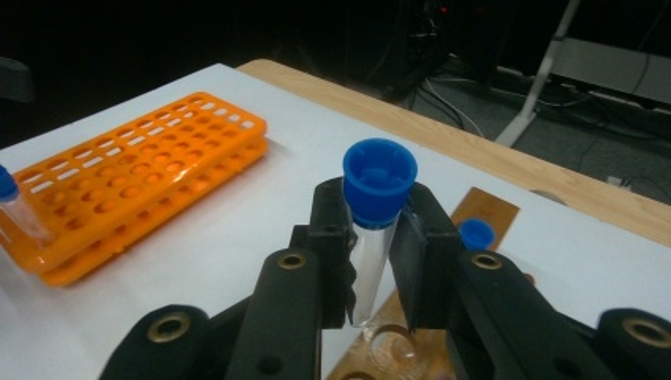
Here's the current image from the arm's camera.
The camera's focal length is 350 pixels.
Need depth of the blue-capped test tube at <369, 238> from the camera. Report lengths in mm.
84 millimetres
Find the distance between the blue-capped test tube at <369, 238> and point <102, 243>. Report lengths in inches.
11 inches
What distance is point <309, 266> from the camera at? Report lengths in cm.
7 centimetres
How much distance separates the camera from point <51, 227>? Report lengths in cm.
27 centimetres
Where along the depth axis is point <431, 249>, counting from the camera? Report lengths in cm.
7 centimetres
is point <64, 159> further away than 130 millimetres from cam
yes
